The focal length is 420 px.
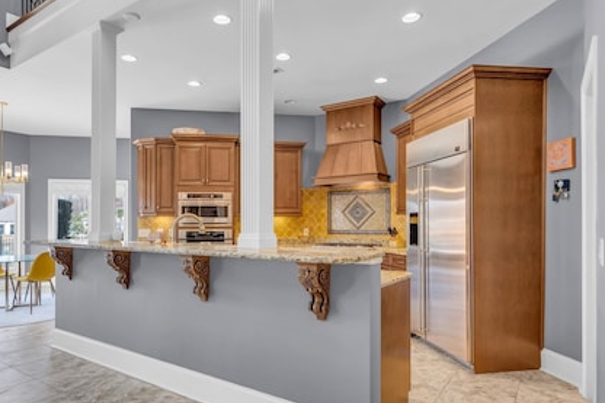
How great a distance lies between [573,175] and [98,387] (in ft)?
12.7

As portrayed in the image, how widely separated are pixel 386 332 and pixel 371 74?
348cm

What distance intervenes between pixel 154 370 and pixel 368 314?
184cm

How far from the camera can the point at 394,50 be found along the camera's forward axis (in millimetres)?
4362

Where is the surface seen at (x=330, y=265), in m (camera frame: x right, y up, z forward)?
(0.15, -0.35, 2.23)

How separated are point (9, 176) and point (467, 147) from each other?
588cm

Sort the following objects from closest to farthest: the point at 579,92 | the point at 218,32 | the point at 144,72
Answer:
1. the point at 579,92
2. the point at 218,32
3. the point at 144,72

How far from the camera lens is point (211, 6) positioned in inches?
136

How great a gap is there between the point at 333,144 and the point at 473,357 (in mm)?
3553

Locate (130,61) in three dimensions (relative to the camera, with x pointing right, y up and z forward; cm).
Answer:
(-187, 149, 451)

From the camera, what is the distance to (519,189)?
3.51 meters

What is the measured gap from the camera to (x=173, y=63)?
4555 millimetres

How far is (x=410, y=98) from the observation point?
5787 millimetres

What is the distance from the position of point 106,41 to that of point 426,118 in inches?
119

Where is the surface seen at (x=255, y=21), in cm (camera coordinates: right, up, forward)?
(-30, 110, 263)

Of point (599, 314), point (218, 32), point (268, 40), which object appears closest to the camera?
point (599, 314)

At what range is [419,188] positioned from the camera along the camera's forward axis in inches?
166

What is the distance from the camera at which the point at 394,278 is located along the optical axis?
250 cm

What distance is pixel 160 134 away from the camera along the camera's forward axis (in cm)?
634

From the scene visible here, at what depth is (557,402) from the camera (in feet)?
9.45

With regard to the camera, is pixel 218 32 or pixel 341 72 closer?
pixel 218 32

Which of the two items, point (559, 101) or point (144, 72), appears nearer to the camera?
point (559, 101)

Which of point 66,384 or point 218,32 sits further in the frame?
point 218,32
